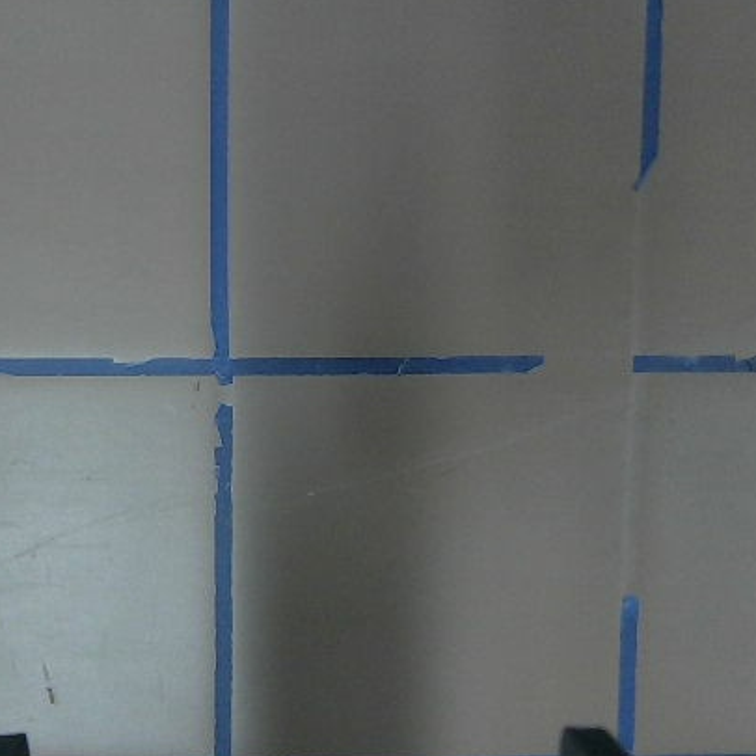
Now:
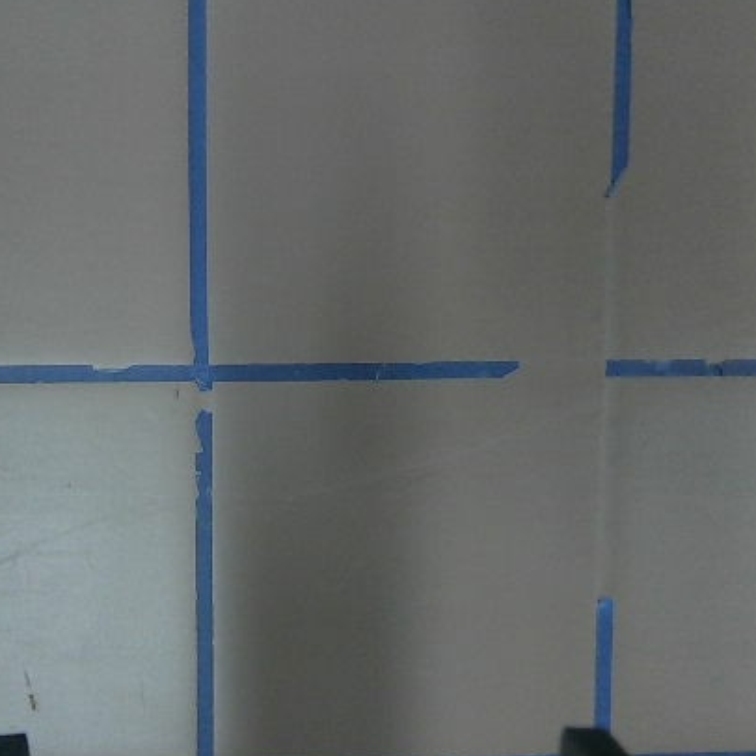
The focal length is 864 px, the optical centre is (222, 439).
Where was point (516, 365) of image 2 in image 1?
[541, 360]
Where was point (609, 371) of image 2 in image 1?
[637, 366]
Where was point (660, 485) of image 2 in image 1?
[687, 482]
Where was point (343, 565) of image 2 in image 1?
[363, 561]
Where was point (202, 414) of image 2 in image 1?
[222, 408]
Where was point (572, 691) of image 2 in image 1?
[595, 691]
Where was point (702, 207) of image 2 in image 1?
[734, 200]
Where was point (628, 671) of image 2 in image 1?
[653, 671]
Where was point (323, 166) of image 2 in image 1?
[345, 158]
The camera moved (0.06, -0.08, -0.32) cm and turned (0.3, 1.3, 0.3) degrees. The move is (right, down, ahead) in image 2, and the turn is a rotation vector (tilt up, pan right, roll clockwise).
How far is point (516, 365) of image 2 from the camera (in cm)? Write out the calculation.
Same point in image 1: (541, 360)
Lens distortion: small
Without the rotation = (541, 360) rotated by (-0.3, -1.3, -0.3) degrees = (518, 364)
Disparity in x = 518 − 516 = 2 px, too small to triangulate
Estimated depth ≈ 50.3 cm
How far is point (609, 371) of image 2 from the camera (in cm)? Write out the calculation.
Same point in image 1: (637, 366)
Lens distortion: small
Without the rotation = (637, 366) rotated by (-0.3, -1.3, -0.3) degrees = (613, 369)
Disparity in x = 613 − 609 = 4 px, too small to triangulate
Estimated depth ≈ 50.4 cm
